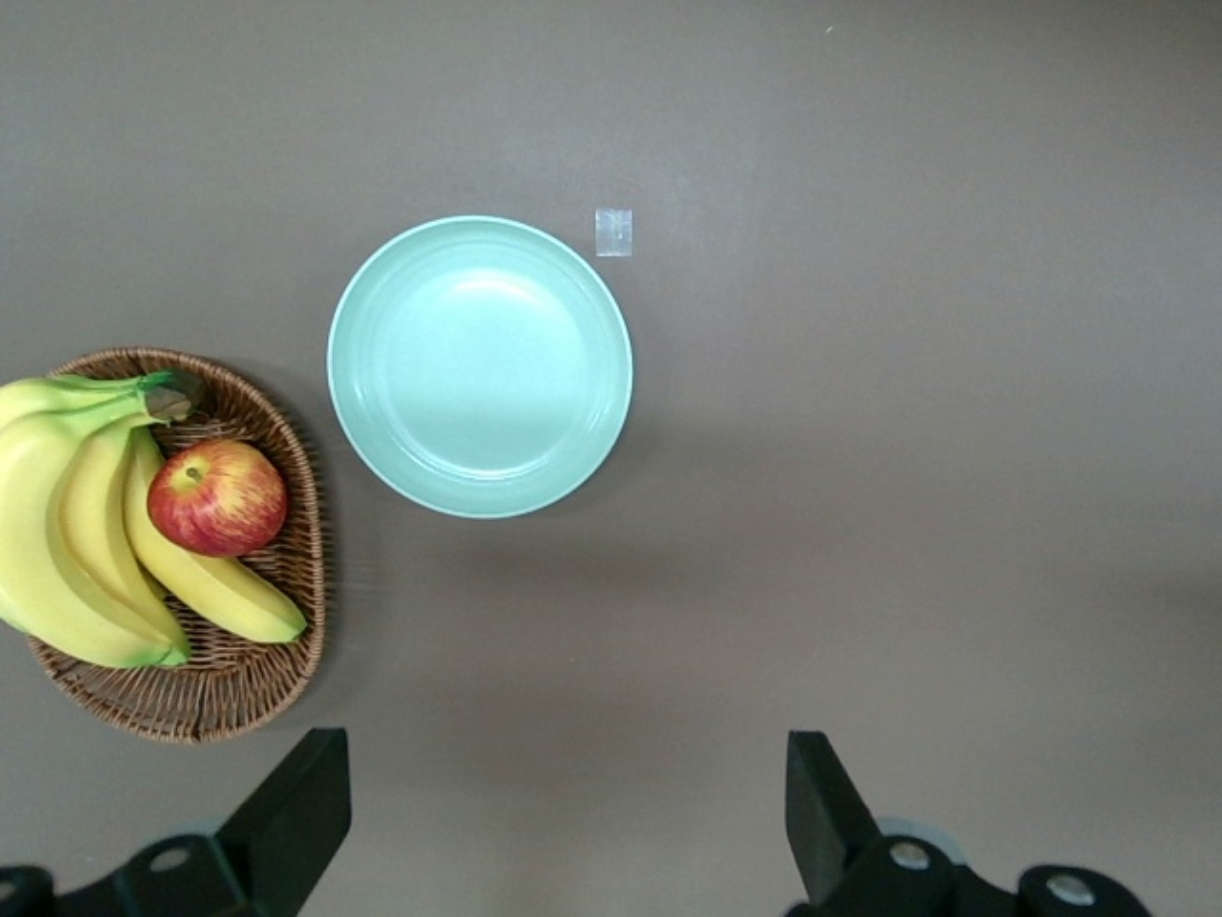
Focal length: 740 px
Q: From one position equally far from both, which of the apple or the plate @ x=482, y=348 would only fit entirely in the frame at a wider zoom?
A: The plate
Q: Would the claim that the apple is larger than the plate @ x=482, y=348 be incorrect for the real objects?
A: Yes
Q: For someone standing behind the camera and looking the same way, is the apple to their right or left?
A: Left
